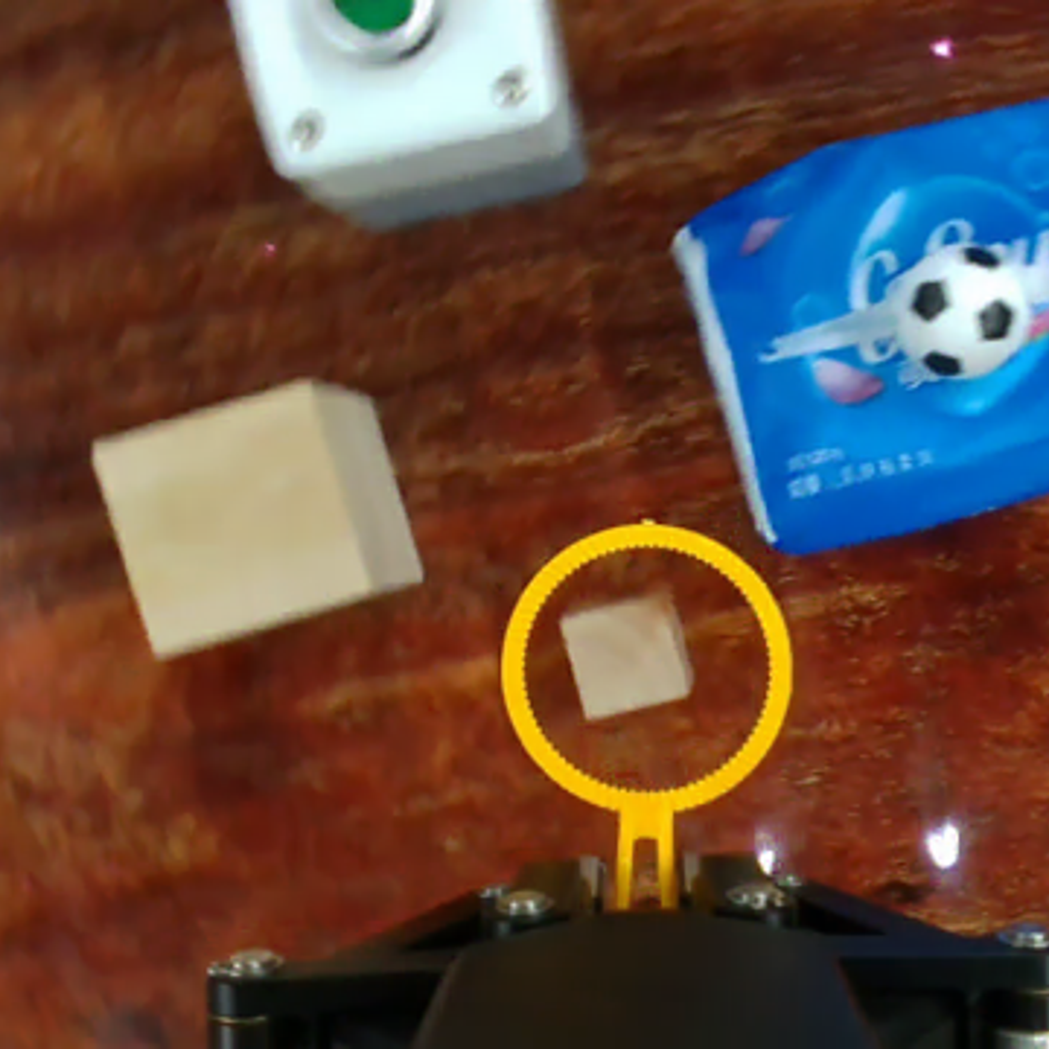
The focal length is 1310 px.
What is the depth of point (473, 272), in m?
0.404
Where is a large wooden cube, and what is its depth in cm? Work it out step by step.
Pixel: (246, 485)
Edge pixels: (122, 552), (391, 472)
Apparent size = sqrt((391 - 122)**2 + (552 - 472)**2) = 281 px
Physical size ~ 7.8 cm
Depth = focal length * physical size / apparent size = 1310 * 7.8 / 281 = 36.4 cm
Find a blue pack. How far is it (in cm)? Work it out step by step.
Pixel: (977, 301)
Edge pixels: (931, 127), (1035, 495)
Apparent size = sqrt((1035 - 931)**2 + (495 - 127)**2) = 382 px
Physical size ~ 10.2 cm
Depth = focal length * physical size / apparent size = 1310 * 10.2 / 382 = 35.0 cm
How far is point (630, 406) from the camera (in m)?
0.402
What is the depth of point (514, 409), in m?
0.404
